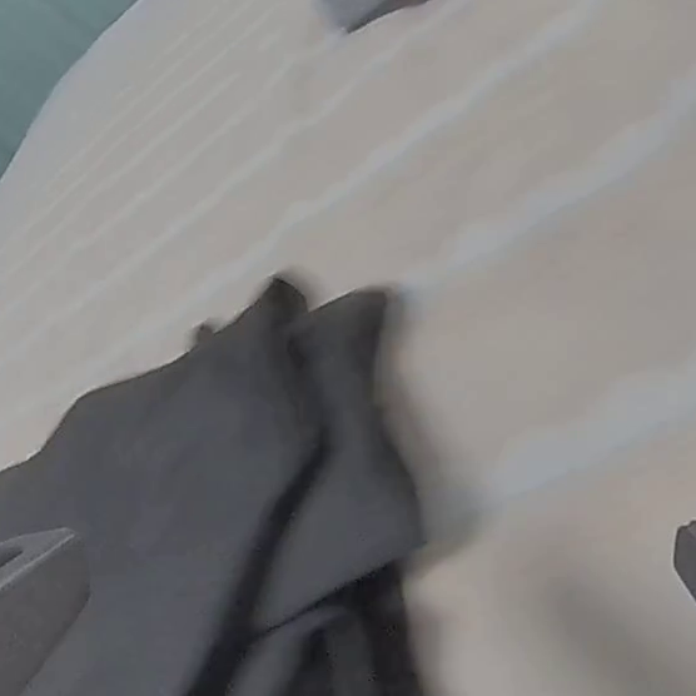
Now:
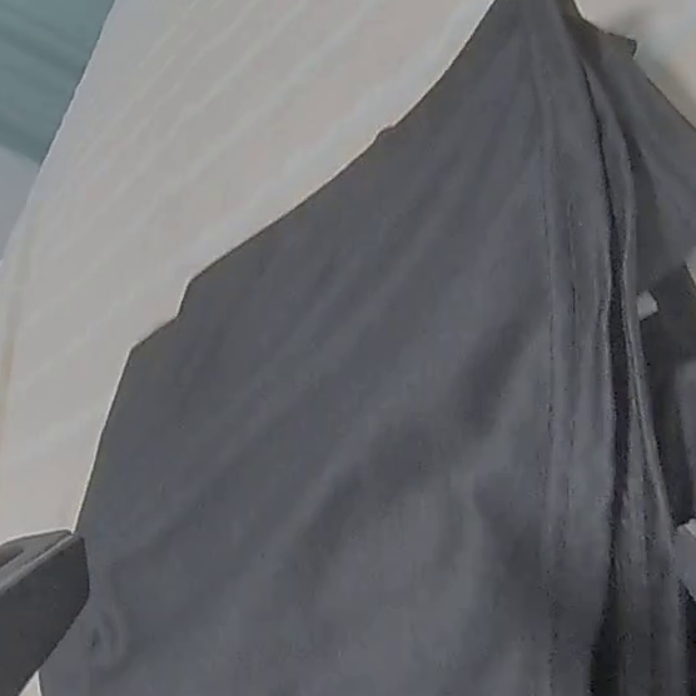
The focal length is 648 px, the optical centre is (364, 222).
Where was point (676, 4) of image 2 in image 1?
[437, 256]
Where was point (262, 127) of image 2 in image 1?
[128, 283]
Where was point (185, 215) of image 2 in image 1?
[57, 353]
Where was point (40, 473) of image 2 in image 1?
out of view
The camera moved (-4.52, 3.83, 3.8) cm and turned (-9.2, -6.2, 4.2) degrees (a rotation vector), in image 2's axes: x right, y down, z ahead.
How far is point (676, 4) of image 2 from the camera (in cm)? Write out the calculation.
Match in image 1: (437, 256)
Lens distortion: too large to triangulate
Estimated depth ≈ 17.8 cm
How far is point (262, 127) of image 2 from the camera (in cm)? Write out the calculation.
Match in image 1: (128, 283)
Lens distortion: too large to triangulate
Estimated depth ≈ 37.2 cm
